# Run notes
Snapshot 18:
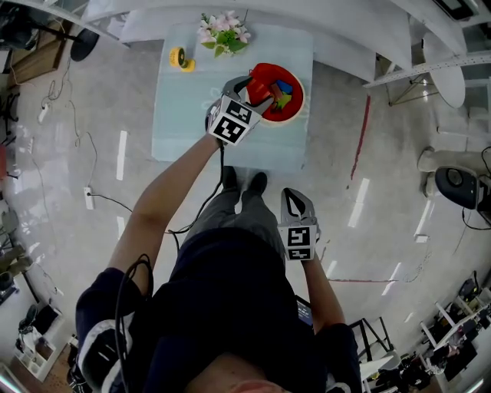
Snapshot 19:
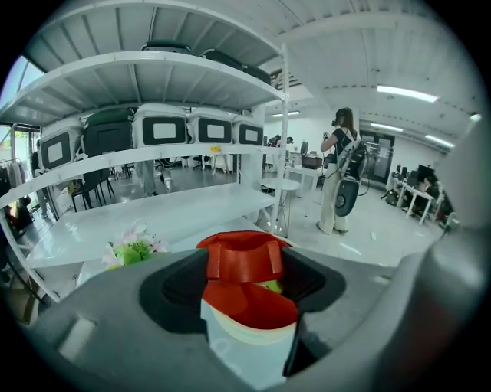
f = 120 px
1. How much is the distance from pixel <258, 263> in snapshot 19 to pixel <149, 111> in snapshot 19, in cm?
73.8
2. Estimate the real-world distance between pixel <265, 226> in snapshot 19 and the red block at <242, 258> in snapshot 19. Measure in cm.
153.7
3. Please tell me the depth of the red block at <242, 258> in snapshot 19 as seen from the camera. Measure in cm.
9.4
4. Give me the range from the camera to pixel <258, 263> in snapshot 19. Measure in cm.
8.7
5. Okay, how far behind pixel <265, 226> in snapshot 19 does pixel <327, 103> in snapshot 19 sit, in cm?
99.4
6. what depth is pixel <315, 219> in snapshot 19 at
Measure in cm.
173.6
